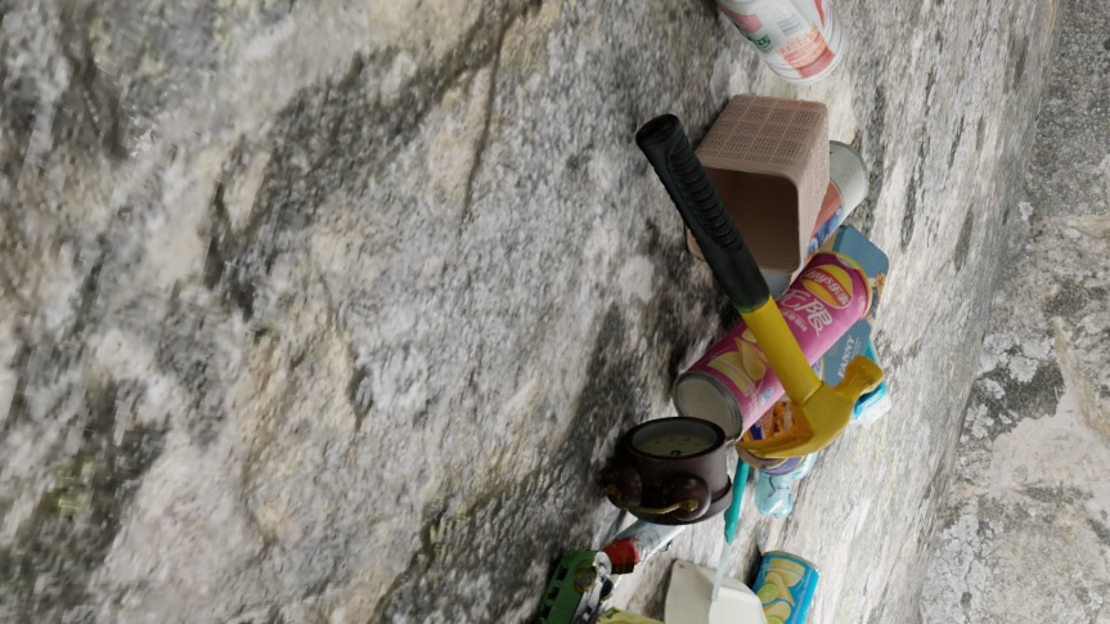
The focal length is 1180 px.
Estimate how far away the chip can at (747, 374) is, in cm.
98.4
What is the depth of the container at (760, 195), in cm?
89.3
